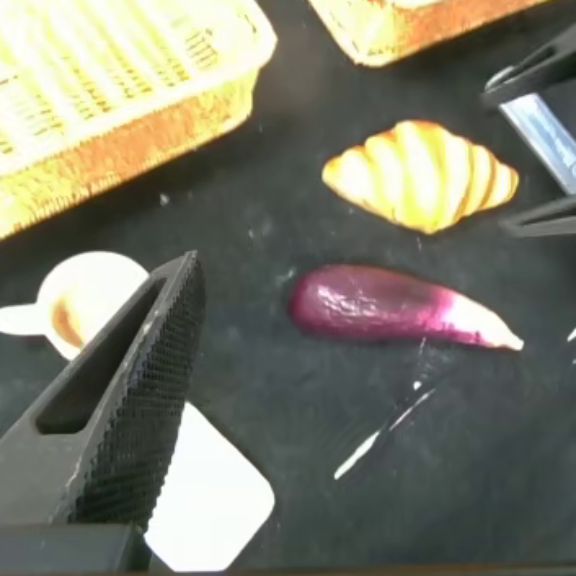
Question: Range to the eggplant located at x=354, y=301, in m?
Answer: Approximately 0.32 metres

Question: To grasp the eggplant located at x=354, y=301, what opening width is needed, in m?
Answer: Approximately 0.04 metres

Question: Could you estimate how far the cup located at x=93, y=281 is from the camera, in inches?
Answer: Approximately 11 inches

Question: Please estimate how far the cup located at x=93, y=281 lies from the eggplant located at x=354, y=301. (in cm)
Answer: Approximately 14 centimetres

